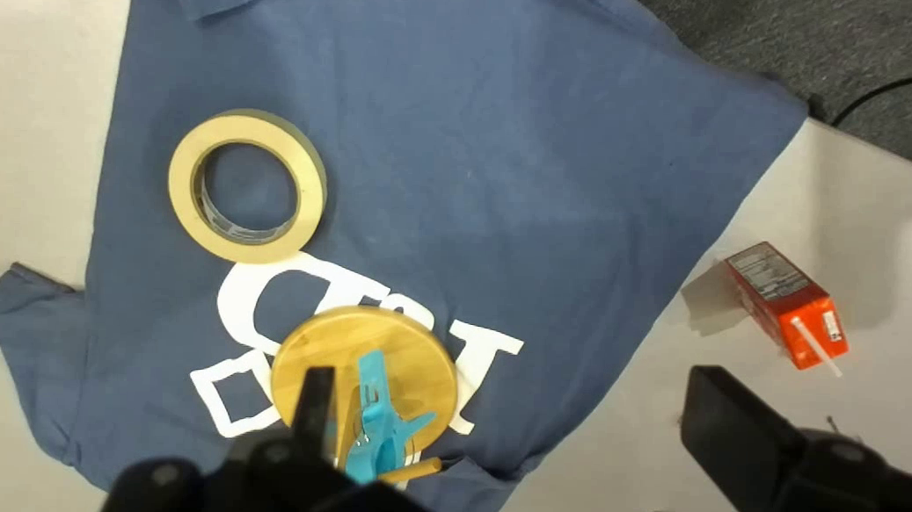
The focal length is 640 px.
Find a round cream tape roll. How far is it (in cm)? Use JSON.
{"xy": [249, 127], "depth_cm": 43.6}
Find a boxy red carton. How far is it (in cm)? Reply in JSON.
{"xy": [786, 305], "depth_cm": 41.0}
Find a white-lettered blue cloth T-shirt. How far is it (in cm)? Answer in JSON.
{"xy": [433, 182], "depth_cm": 47.8}
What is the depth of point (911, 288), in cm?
48.7
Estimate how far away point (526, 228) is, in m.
0.488
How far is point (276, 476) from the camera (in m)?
0.109
